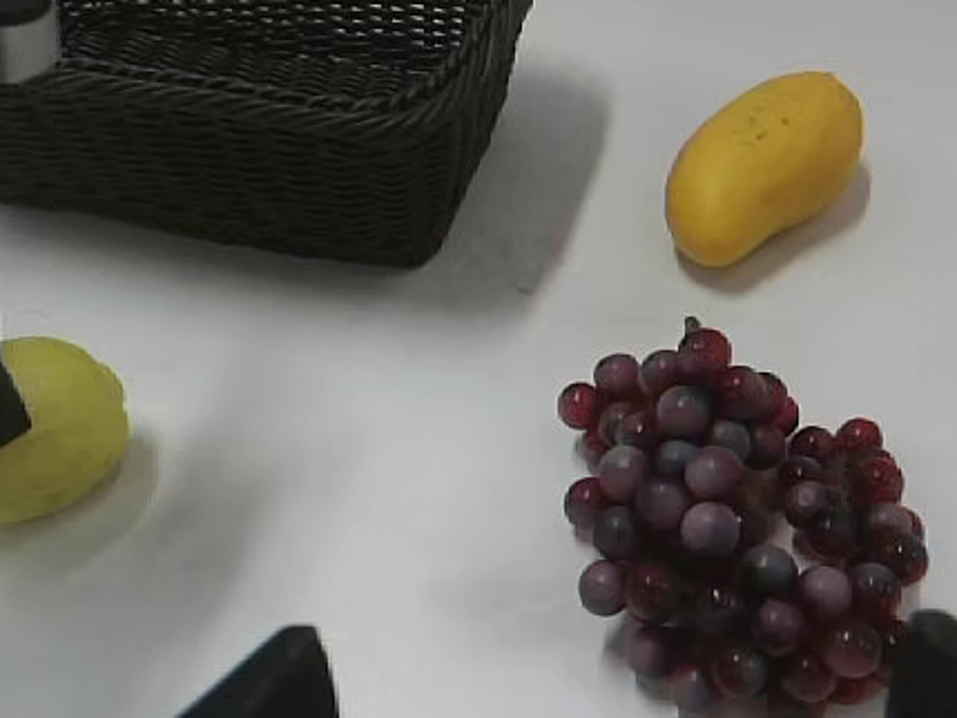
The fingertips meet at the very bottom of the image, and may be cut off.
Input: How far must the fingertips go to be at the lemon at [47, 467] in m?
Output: 0.34
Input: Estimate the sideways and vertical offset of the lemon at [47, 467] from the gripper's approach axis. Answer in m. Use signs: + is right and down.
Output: -0.20, 0.08
